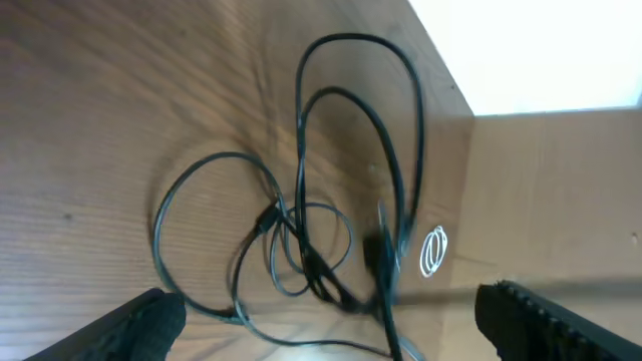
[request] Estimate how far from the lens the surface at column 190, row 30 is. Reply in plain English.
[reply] Looks like 25.7 cm.
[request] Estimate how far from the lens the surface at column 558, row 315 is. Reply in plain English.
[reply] Looks like 6.8 cm.
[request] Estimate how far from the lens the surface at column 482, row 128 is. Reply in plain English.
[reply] Looks like 94.3 cm.
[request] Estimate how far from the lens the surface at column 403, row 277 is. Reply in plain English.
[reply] Looks like 64.5 cm.
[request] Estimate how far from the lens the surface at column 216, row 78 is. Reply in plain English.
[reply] Looks like 27.9 cm.
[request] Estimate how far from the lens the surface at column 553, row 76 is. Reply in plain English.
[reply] Looks like 70.9 cm.
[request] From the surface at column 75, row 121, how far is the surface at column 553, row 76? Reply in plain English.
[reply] Estimated: 85.5 cm.
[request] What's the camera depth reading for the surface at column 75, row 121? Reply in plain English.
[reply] The camera is 20.3 cm from the surface at column 75, row 121.
